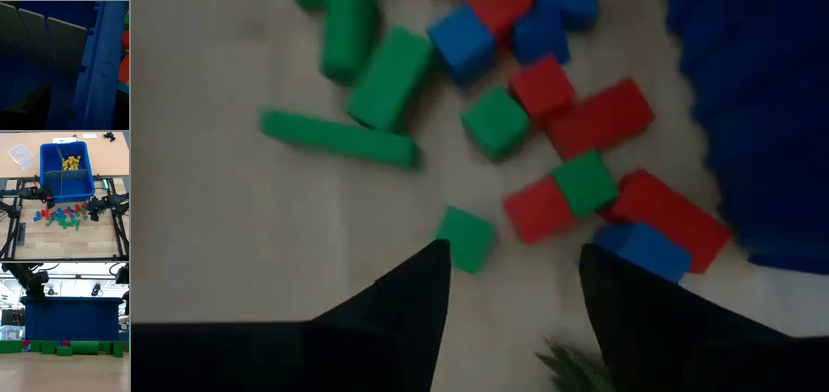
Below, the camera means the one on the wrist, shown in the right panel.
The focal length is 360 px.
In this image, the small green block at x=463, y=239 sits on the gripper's left.
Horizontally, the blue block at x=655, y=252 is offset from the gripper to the right.
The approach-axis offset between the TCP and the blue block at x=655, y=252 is 5.4 cm.
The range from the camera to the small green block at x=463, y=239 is 19.8 cm.
